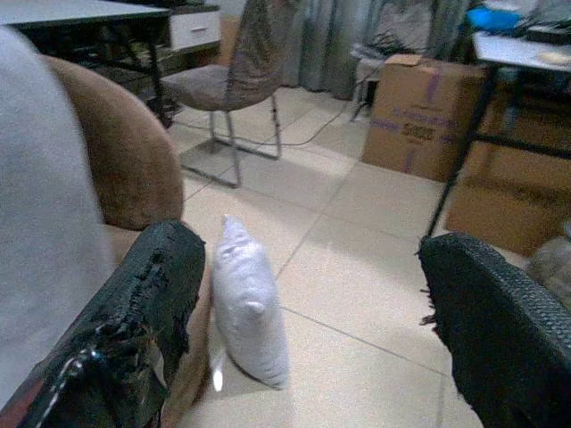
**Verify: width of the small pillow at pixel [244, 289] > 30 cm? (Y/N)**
N

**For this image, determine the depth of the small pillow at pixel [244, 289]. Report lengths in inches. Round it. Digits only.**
27

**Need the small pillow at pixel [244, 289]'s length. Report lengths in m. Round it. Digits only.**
0.41

